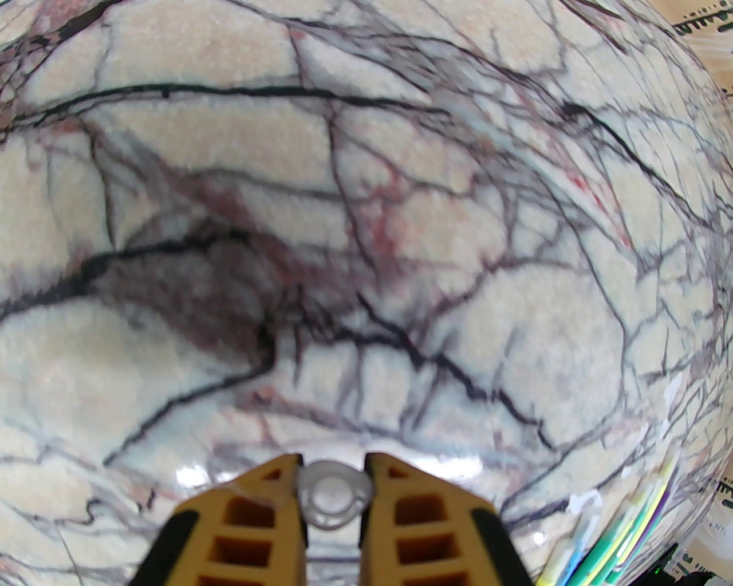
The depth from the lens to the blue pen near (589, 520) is 6.6 in.
